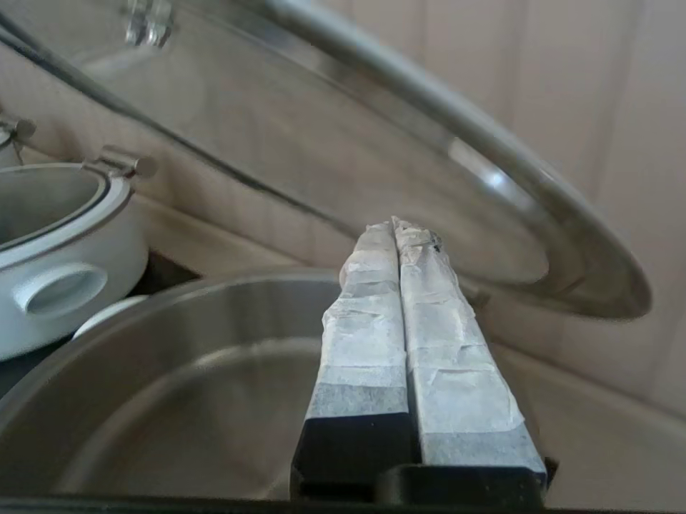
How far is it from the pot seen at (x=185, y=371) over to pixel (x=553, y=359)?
31.5 centimetres
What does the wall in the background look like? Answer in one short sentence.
It is a pale, beige-pink wall with vertical lines.
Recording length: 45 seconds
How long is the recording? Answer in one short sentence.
The recording is 45 seconds long.
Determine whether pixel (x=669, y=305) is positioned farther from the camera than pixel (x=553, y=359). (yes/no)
No
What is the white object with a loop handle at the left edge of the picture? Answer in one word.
Pot
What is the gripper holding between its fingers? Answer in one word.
Nothing
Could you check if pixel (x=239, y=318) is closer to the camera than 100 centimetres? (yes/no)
Yes
